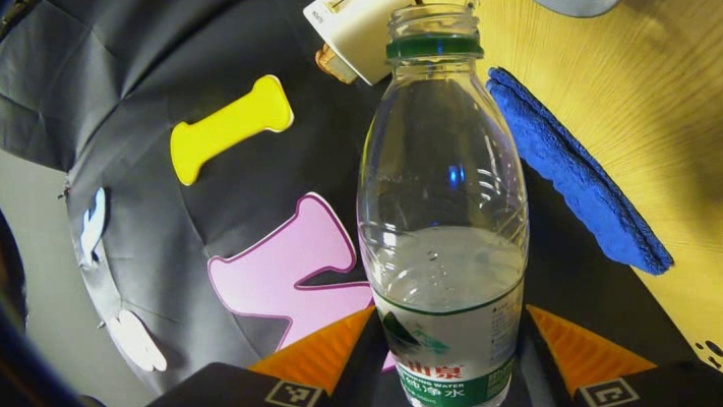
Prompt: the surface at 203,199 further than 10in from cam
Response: Yes.

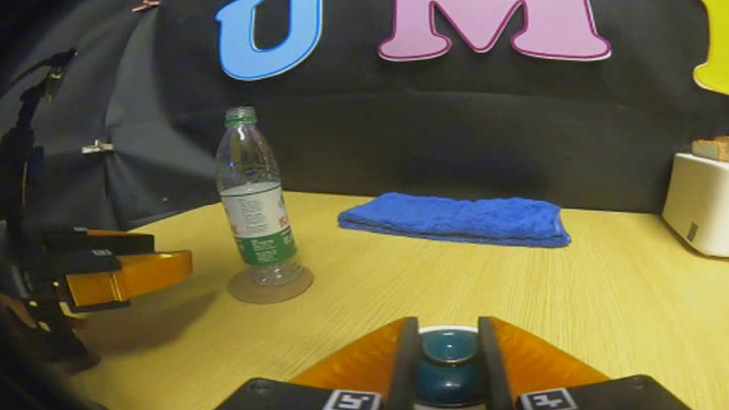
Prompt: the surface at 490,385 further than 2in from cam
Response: Yes.

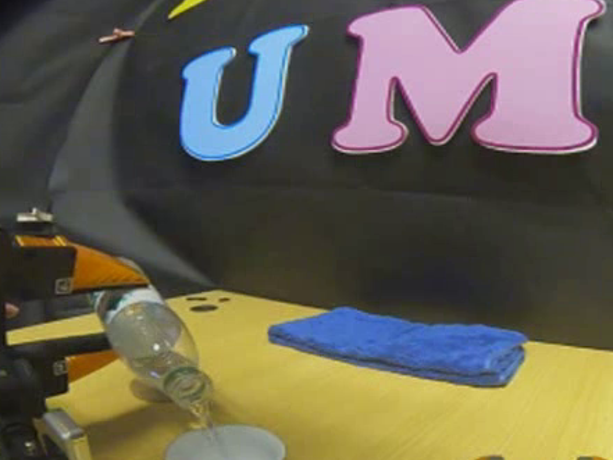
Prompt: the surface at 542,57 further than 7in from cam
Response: Yes.

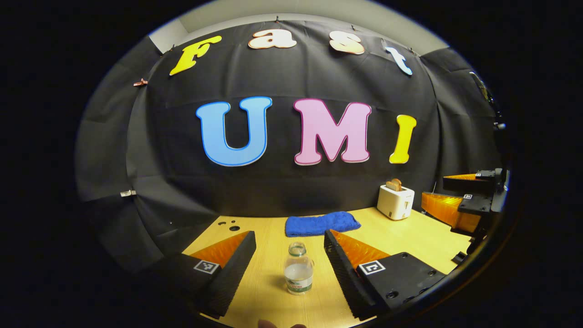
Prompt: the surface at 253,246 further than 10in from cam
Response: No.

